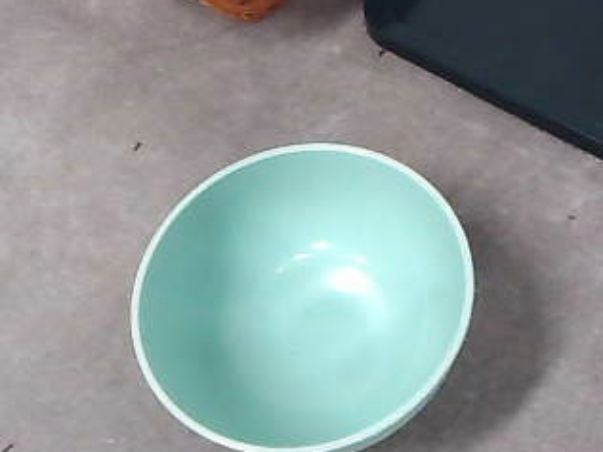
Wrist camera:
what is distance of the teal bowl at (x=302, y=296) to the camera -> 35.2 centimeters
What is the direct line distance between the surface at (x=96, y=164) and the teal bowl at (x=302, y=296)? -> 13.3 centimeters
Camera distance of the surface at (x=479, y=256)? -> 35.3 centimeters
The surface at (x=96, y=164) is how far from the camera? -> 41.6 centimeters
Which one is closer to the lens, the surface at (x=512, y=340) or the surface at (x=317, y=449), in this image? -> The surface at (x=317, y=449)
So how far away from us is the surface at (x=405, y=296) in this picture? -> 33.3 centimeters
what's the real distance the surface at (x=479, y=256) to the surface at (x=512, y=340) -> 3.8 centimeters
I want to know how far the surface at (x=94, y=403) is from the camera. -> 35.2 centimeters
